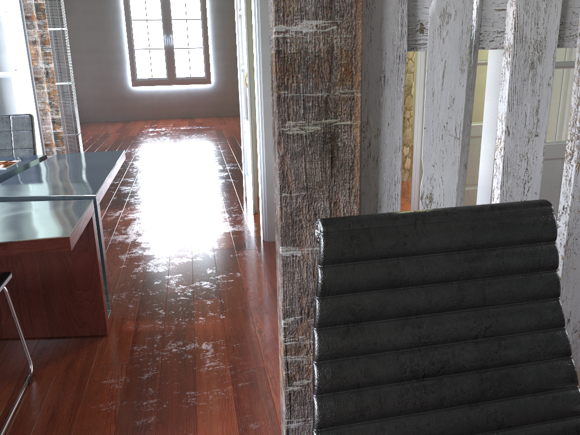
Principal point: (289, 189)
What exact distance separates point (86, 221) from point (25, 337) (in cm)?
74

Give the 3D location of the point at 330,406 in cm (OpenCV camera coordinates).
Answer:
(6, 34, 79)

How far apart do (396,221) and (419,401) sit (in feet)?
0.97

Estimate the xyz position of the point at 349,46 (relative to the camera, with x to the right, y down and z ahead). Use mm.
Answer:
(119, -286, 1005)

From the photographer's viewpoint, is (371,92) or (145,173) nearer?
(371,92)

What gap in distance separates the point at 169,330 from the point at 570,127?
1.93 m

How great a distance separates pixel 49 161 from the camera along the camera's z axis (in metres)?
3.10

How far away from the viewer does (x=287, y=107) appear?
3.32 ft

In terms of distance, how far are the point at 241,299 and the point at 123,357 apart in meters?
0.70

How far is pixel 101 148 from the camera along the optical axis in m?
7.24

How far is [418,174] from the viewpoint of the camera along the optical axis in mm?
3747

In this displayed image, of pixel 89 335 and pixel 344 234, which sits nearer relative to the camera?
pixel 344 234

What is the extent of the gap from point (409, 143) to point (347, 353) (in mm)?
4325

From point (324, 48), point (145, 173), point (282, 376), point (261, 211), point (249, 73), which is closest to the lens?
point (324, 48)

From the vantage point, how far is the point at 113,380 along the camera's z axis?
2054mm

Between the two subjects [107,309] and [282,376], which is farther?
[107,309]

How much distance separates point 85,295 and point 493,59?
241 cm

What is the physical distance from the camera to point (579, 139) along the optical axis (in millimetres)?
1214

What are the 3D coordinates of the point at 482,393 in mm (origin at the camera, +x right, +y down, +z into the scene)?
(322, 342, 838)

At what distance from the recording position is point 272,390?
1.97m

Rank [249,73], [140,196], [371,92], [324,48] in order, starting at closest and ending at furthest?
[324,48] → [371,92] → [249,73] → [140,196]

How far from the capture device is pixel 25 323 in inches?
92.5

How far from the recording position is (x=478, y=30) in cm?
111
